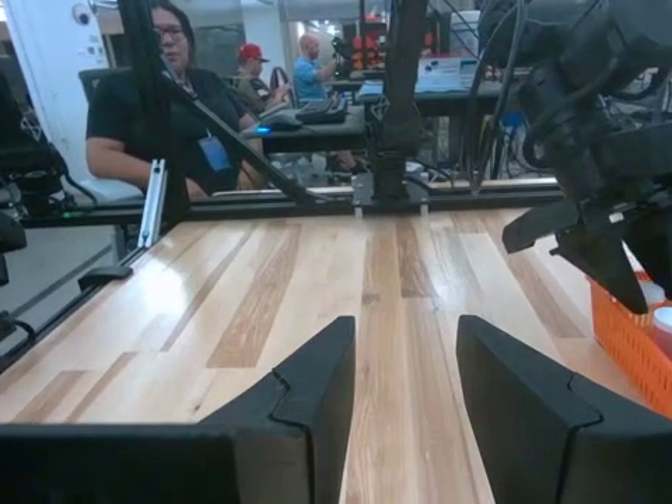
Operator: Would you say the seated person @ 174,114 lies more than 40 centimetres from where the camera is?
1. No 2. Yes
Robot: 2. Yes
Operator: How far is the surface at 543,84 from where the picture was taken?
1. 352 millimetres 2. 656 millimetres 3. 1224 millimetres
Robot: 1. 352 millimetres
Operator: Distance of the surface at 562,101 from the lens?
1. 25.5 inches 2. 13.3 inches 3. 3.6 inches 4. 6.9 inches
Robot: 2. 13.3 inches
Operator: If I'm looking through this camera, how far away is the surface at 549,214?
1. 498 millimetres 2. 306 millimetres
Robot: 2. 306 millimetres
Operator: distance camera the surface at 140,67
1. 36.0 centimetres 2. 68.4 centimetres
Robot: 2. 68.4 centimetres
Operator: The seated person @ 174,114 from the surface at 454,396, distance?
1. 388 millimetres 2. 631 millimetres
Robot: 2. 631 millimetres
